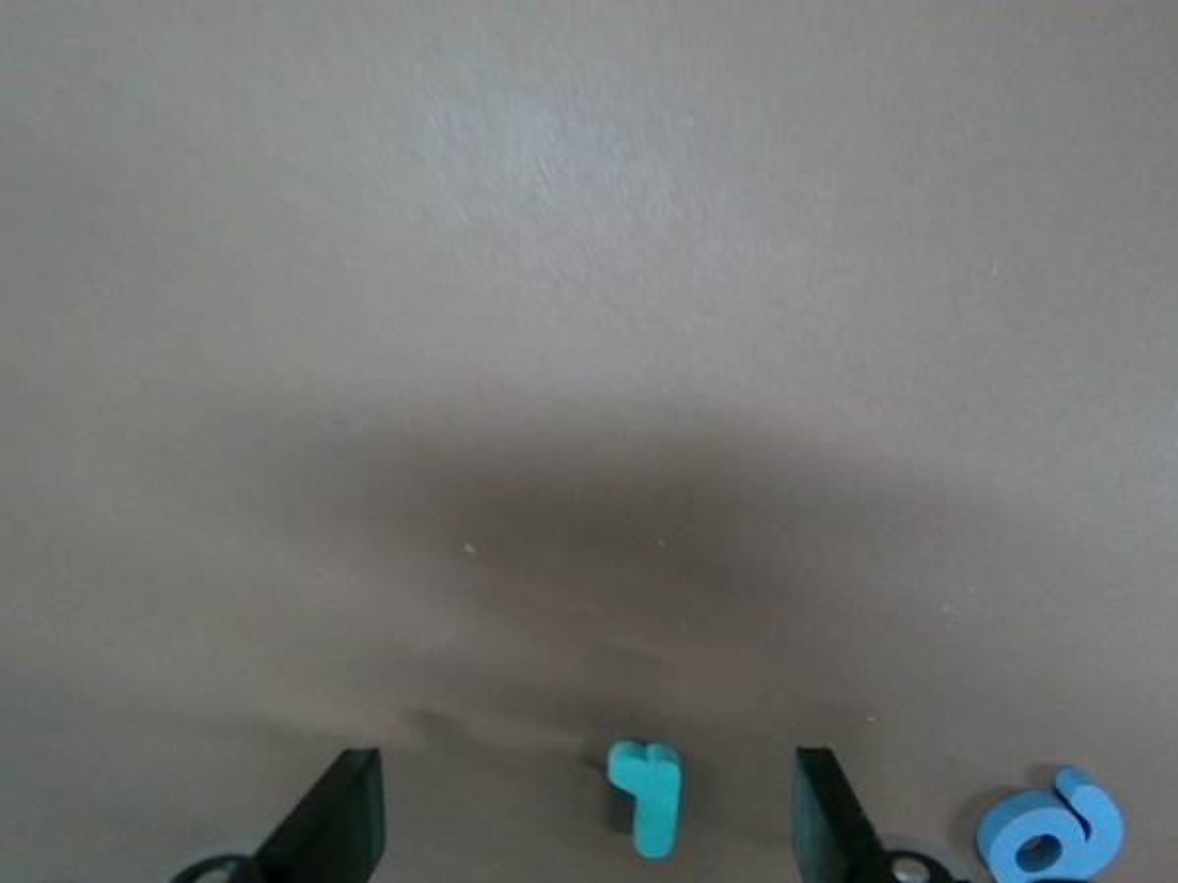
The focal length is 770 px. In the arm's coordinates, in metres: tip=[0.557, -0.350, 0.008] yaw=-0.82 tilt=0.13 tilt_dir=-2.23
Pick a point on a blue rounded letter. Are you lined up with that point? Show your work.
Blue rounded letter: pixel (1052, 838)
Going straight down, the gripper lands at: (591, 730)
Error right in the image ≈ 0.111 m
Error up in the image ≈ -0.030 m
Image right, in the arm's axes = (cos(yaw), sin(yaw)) = (cos(-0.82), sin(-0.82)) = (0.682, -0.731)
Image up, in the arm's axes = (-sin(yaw), cos(yaw)) = (0.731, 0.682)
Move = error right × image right + error up × image up = 0.111 × (0.682, -0.731) + (-0.030) × (0.731, 0.682) = (0.054, -0.102) m
Goal = tip + move = (0.557, -0.350) + (0.054, -0.102) = (0.611, -0.452) m
Distance to move = √(0.054² + (-0.102)²) = 0.115 m
Lined up (within 0.02 m)? 0.115 ≥ 0.02, so no
